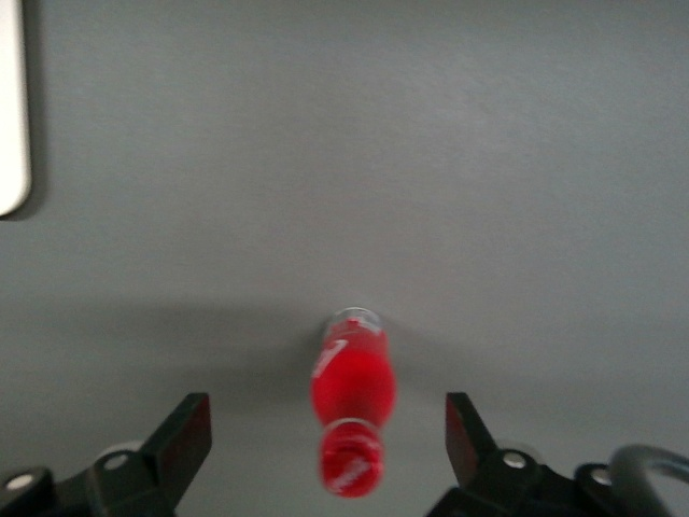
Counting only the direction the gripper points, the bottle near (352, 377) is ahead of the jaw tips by 7.0 centimeters.
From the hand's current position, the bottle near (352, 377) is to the right.
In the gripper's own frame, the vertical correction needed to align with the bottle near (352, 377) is 2.1 centimeters down.
